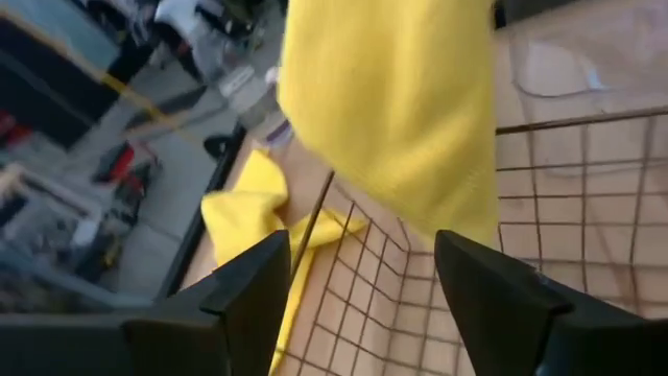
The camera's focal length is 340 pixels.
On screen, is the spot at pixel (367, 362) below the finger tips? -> Yes.
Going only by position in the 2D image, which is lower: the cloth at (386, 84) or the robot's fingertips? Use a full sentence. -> In the 2D image, the robot's fingertips appear lower than the cloth at (386, 84).
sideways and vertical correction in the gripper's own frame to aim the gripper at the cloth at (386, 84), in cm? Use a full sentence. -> In the tool frame, pointing the fingers straight at the cloth at (386, 84) calls for a shift of 1.1 cm to the right and 4.9 cm up.
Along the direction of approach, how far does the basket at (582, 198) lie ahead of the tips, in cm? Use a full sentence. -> In the gripper's forward direction, the gap from the tips to the basket at (582, 198) measures 17.0 cm.
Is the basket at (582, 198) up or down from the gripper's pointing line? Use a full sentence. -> For pointing at the basket at (582, 198), the required vertical shift in the gripper's frame is down.
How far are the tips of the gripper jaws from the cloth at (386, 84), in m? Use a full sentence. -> The distance from the fingertips to the cloth at (386, 84) is 0.072 m.
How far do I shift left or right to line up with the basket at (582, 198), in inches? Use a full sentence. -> The TCP must translate sideways to align with the basket at (582, 198), by 7.8 in to the right.
